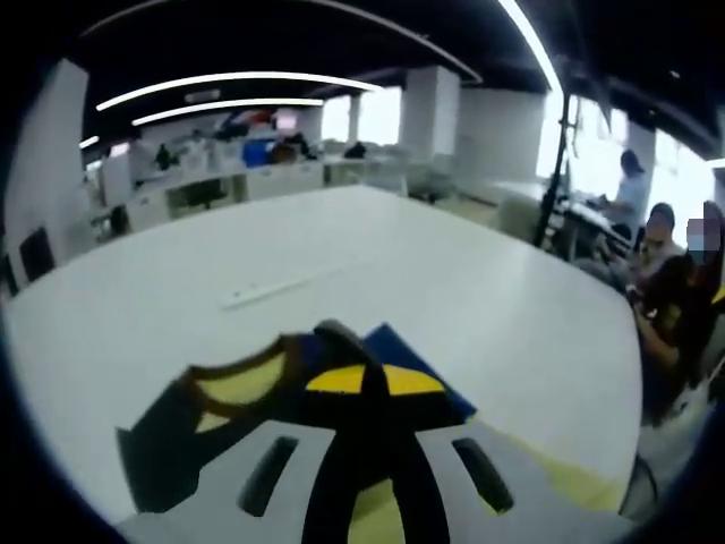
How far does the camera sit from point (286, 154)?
6.750 ft

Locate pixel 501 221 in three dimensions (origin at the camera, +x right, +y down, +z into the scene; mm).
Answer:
(1199, -408, 1982)

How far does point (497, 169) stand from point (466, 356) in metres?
4.721

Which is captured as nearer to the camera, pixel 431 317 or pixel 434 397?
pixel 434 397

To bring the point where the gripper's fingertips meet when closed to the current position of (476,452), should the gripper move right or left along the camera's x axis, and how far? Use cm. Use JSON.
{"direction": "right", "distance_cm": 3.2}

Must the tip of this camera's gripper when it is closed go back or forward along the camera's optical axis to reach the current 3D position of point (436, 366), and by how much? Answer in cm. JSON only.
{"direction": "forward", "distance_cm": 12.4}

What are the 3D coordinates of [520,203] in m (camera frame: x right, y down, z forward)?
(1.271, -0.532, 1.732)

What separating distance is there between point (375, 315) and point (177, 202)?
2625mm

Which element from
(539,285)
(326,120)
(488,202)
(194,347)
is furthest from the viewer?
(326,120)

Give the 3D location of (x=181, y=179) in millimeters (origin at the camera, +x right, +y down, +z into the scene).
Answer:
(-1620, -731, 1473)

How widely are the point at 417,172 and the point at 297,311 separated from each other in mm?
3162

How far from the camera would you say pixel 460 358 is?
0.258 metres

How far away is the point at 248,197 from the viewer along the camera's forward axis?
1899 mm

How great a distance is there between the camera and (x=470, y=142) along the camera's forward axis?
4.087 meters

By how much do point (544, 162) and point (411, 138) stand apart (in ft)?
8.179

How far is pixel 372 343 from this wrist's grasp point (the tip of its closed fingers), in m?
0.132

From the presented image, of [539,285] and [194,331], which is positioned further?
[539,285]

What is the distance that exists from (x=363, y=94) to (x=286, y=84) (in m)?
1.975

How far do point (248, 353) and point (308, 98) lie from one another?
680.4 cm

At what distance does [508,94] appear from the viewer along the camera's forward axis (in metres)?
3.158

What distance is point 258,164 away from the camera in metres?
1.963

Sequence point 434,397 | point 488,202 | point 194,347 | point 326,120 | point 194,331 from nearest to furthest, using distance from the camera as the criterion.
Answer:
point 434,397 → point 194,347 → point 194,331 → point 488,202 → point 326,120

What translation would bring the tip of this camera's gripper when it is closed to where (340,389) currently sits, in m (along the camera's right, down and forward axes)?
(-0.010, -0.003, -0.042)

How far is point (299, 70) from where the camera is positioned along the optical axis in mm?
3696

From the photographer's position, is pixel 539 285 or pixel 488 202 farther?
pixel 488 202

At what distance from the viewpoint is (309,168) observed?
2.169 meters

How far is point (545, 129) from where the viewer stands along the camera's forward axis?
9.633 ft
